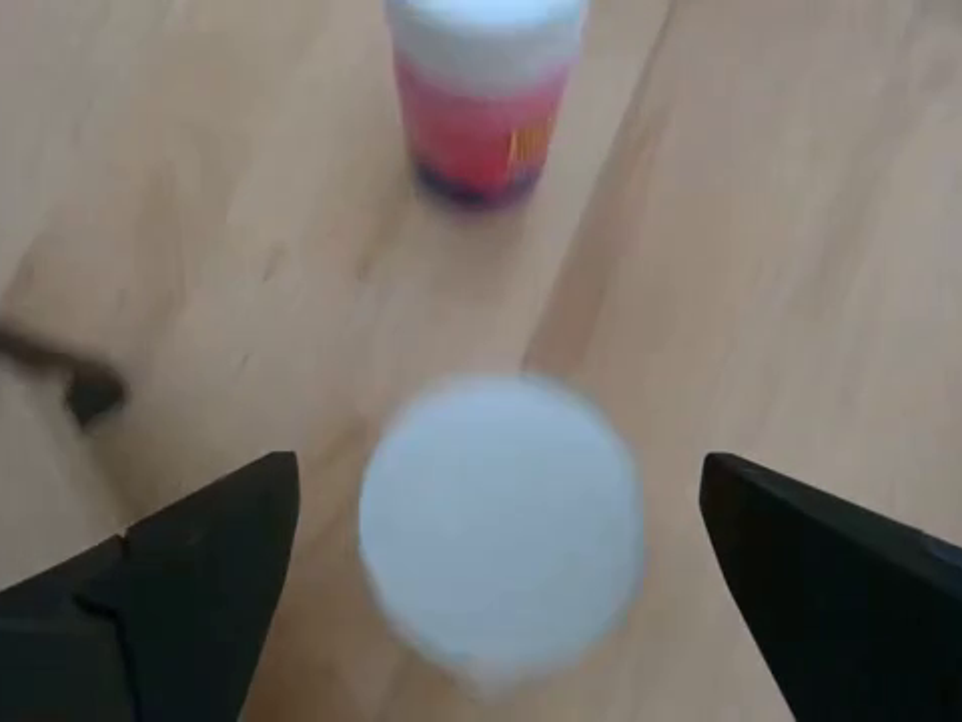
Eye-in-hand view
Operator: what in-plane offset gets the end effector aligned with the pink white-capped bottle located at (490, 91) in the wrist cam view
[centimeters] A rough figure will do.
Robot: left 0 and up 6
Operator: what's the forward distance to the pink white-capped bottle located at (490, 91) from the fingertips along the tool axis
[centimeters] A rough figure will do. Just the number.
Robot: 4
